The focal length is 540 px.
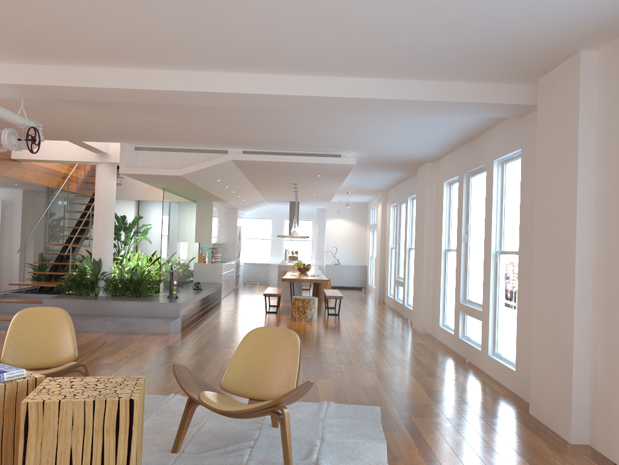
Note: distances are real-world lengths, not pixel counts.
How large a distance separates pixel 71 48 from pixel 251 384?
2.91m

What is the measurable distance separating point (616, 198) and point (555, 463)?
1.77m

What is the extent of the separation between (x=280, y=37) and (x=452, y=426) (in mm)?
3143

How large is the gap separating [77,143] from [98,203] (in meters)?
1.24

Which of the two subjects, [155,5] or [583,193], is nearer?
[155,5]

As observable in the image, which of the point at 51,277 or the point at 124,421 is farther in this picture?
the point at 51,277

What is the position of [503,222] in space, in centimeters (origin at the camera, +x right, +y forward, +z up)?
(211, 583, 11)

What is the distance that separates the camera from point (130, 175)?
801cm

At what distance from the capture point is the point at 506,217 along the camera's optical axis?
5.77m

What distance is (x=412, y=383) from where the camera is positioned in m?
5.32

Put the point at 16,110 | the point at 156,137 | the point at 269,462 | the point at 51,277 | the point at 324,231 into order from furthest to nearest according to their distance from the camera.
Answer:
the point at 324,231 > the point at 51,277 > the point at 156,137 > the point at 16,110 > the point at 269,462

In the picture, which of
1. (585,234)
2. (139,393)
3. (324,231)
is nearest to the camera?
(139,393)

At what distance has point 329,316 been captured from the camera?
1011 centimetres

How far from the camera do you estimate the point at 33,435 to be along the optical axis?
8.65ft

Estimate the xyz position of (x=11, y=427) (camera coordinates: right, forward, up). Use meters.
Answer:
(-1.65, 2.97, -1.08)

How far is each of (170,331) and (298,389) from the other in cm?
494

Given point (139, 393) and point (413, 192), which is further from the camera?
point (413, 192)

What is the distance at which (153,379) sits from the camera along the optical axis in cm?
511

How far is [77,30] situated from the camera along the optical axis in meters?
3.81

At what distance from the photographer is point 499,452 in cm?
358

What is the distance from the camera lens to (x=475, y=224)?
6671 millimetres

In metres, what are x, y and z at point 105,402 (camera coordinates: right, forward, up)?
(-1.03, 2.72, -0.86)

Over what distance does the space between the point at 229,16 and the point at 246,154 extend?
4.50 m
